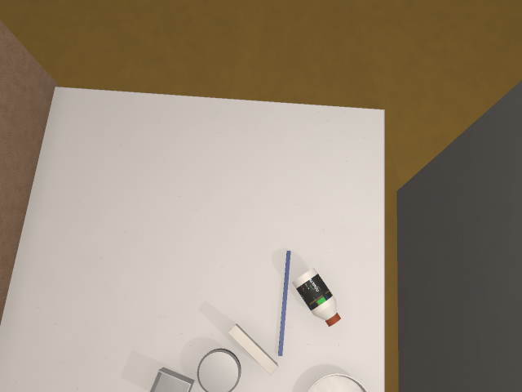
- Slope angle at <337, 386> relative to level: 0 degrees
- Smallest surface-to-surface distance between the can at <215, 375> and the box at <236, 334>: 2.5 centimeters
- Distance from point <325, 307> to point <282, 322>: 9.9 centimeters
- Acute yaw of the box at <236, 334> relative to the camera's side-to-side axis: 43 degrees
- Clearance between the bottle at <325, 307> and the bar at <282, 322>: 1.1 centimeters
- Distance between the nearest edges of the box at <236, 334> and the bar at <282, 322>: 1.2 centimeters
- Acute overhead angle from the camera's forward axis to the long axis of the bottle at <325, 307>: 34 degrees
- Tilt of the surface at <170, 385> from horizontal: 0 degrees
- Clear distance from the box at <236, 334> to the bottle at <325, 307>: 11.9 centimeters
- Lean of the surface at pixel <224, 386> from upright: 90 degrees
